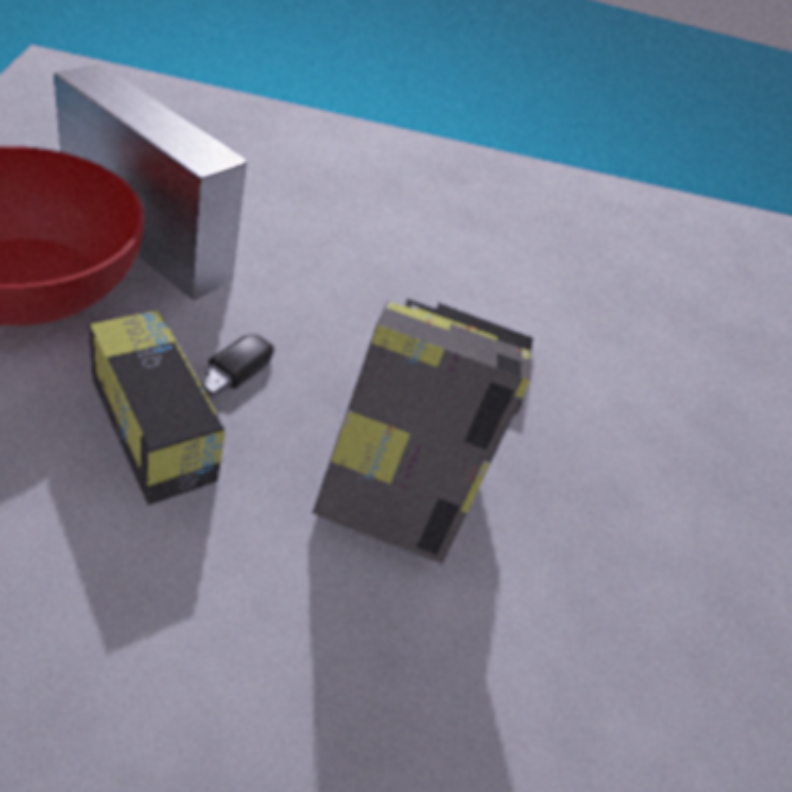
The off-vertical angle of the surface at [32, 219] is 45°.
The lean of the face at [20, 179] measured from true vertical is 20°.
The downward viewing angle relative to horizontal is 45°.
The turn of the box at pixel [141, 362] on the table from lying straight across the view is 56°.
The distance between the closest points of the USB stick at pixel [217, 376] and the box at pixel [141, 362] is 1 cm.
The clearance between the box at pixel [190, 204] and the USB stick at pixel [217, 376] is 4 cm.
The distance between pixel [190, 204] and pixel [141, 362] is 9 cm.
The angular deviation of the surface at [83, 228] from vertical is 42°.
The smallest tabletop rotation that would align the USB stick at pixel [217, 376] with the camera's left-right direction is 57°.
